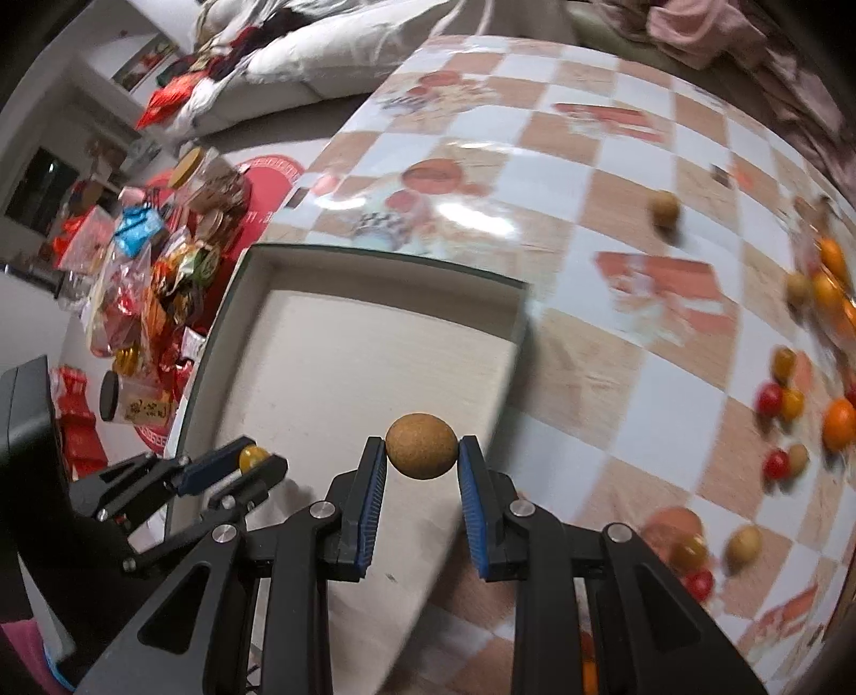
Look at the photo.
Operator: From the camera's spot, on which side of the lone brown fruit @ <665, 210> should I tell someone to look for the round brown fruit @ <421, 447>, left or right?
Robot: left
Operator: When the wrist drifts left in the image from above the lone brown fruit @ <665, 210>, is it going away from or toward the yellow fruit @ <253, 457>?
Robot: toward
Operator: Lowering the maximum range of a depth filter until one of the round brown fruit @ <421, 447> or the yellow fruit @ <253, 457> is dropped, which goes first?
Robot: the yellow fruit
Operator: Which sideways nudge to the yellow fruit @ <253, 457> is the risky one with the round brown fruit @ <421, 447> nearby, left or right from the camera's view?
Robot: right
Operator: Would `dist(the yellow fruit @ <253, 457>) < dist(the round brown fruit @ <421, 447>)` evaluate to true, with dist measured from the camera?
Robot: no
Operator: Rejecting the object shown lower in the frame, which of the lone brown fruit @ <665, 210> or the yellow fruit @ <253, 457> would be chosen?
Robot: the lone brown fruit
